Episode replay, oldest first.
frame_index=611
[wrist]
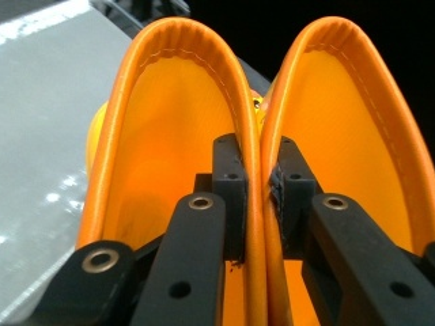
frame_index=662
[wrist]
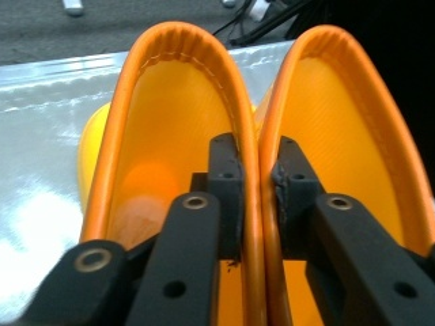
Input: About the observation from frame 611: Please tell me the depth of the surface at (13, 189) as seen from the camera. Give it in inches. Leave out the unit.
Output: 12.0
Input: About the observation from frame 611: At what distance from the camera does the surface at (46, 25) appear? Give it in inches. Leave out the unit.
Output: 15.7
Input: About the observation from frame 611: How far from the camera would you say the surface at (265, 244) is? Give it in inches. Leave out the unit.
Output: 3.4
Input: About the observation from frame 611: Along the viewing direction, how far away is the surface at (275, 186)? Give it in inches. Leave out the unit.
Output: 3.5
